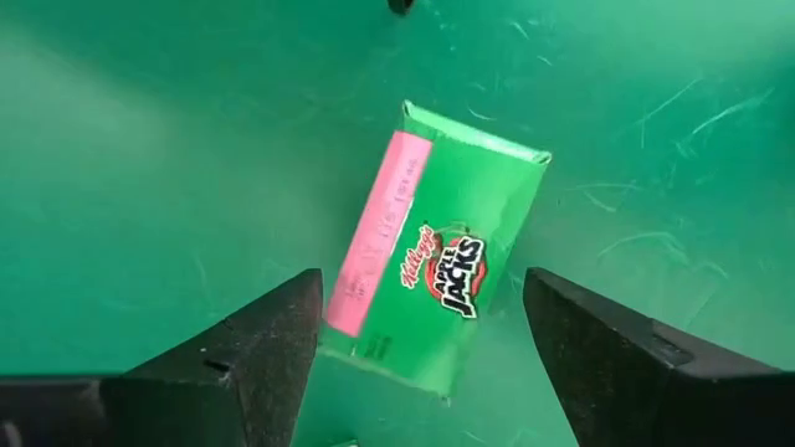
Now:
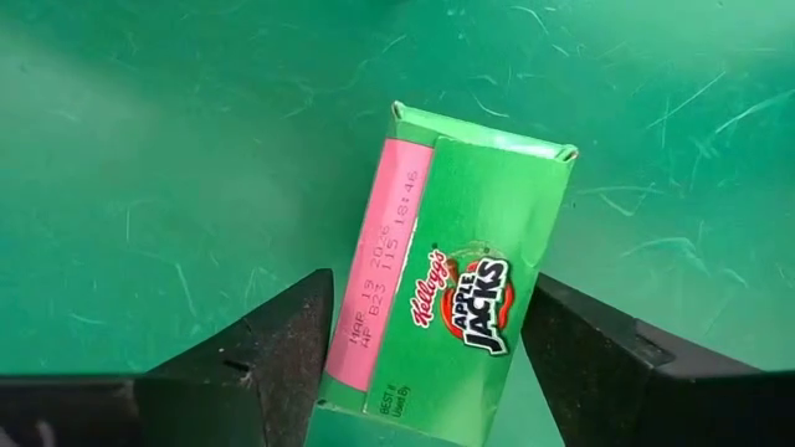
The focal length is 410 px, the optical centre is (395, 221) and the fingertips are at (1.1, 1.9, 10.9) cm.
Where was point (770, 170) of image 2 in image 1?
[747, 168]
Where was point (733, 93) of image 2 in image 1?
[709, 96]
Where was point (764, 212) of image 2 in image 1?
[742, 209]
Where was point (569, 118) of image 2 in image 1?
[553, 121]
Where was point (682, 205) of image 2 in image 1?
[663, 201]
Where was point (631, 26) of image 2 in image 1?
[610, 37]
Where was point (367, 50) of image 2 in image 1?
[368, 61]
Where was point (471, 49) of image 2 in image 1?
[462, 59]
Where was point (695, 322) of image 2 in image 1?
[681, 312]
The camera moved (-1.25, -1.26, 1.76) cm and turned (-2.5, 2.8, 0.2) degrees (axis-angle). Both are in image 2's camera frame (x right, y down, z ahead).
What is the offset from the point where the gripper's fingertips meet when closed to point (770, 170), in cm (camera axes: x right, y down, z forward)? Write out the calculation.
Match in image 1: (747, 168)
Lens distortion: small
Corrected for the turn = (747, 168) rotated by (2.5, -2.8, -0.2) degrees = (715, 151)
Disparity in x = 715 - 770 = -55 px
Pixels from centre = 715 - 395 = 320 px
Depth = (focal length · move right - pixels from centre · move ahead) / disparity = (410 · (-1.25) - 320 · 1.76) / (-55) = (-512.5 - 563.2) / (-55) = -1075.7 / (-55) = 19.6 cm
Right of the camera ≈ 18.2 cm
Down from the camera ≈ -2.5 cm
Offset = (right, down, depth) - fingertips = (18.2, -2.5, 19.6) - (1.1, 1.9, 10.9) = (17.1, -4.4, 8.7) cm
Between the fingers? no
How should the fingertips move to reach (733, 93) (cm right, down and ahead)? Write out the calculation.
Match in image 1: (709, 96)
Lens distortion: small
Corrected for the turn = (709, 96) rotated by (2.5, -2.8, -0.2) degrees = (682, 80)
Disparity in x = 682 - 733 = -51 px
Pixels from centre = 682 - 395 = 287 px
Depth = (focal length · move right - pixels from centre · move ahead) / disparity = (410 · (-1.25) - 287 · 1.76) / (-51) = (-512.5 - 505.12) / (-51) = -1017.62 / (-51) = 20.0 cm
Right of the camera ≈ 16.7 cm
Down from the camera ≈ -6.3 cm
Offset = (right, down, depth) - fingertips = (16.7, -6.3, 20.0) - (1.1, 1.9, 10.9) = (15.6, -8.2, 9.1) cm
Between the fingers? no
